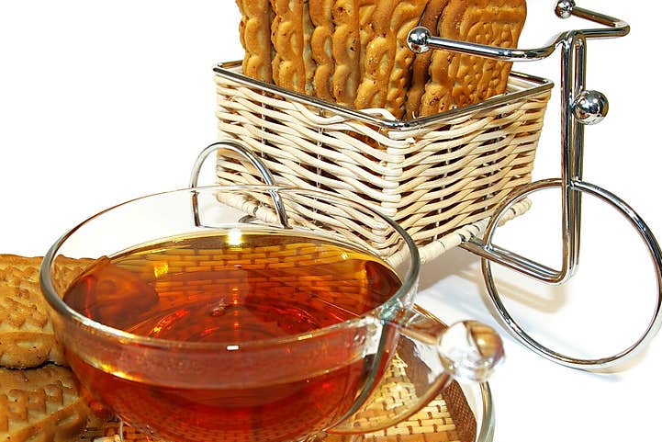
Estimate the distance from the camera to the wicker basket. Answer: 44.4 cm
Is the surface at column 455, row 18 more in the foreground than the cup handle? Answer: no
Depth reading at the amber tea? Answer: 37.3 cm
For my depth test, please say which of the surface at column 256, row 301 and the surface at column 183, row 372 is the farther object. Answer: the surface at column 256, row 301
The glass teacup is how far from the camera? Answer: 36.8 cm
I want to know how far the surface at column 166, row 277 is from the camera. Answer: 38.2 cm
